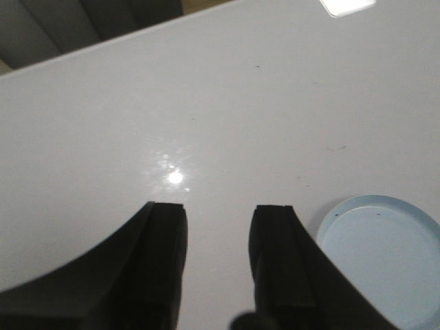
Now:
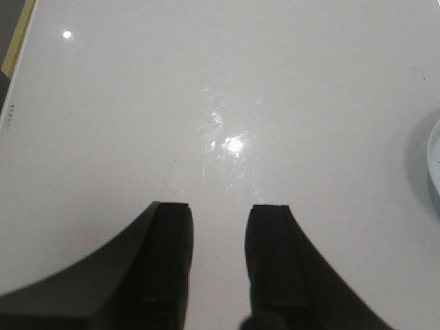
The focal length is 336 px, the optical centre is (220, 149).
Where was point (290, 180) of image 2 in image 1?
[219, 304]
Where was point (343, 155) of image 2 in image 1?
hidden
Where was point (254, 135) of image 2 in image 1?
hidden
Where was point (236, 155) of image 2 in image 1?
hidden
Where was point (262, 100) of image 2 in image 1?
hidden
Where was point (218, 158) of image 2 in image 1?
hidden
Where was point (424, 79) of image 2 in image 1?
[307, 183]
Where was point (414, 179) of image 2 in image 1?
hidden
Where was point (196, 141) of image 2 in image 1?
hidden
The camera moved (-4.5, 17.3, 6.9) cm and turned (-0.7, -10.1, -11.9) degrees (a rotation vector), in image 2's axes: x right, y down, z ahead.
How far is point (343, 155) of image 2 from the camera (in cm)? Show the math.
In image 1: hidden, so can't triangulate
Depth by eye ≈ 40.2 cm
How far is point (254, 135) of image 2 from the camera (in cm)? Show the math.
In image 1: hidden, so can't triangulate
Depth by eye ≈ 43.3 cm
